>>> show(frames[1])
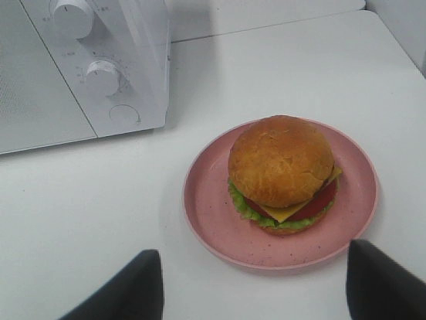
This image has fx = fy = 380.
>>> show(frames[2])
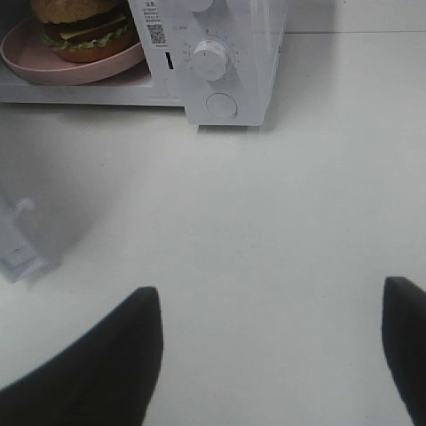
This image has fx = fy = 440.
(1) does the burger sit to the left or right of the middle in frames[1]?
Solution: Right
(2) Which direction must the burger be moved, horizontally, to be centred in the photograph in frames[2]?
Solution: Right
